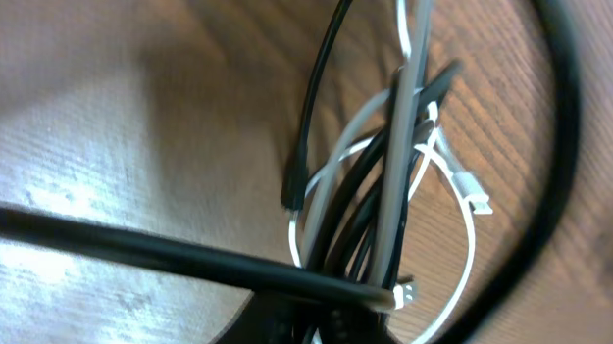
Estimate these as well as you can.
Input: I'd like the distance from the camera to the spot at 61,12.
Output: 10.6 centimetres.
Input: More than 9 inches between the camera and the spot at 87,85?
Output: No.
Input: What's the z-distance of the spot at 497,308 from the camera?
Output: 24.9 centimetres.
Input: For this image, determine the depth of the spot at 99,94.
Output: 11.5 centimetres.
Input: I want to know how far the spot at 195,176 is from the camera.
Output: 13.6 centimetres.
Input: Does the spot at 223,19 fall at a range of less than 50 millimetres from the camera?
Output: No.
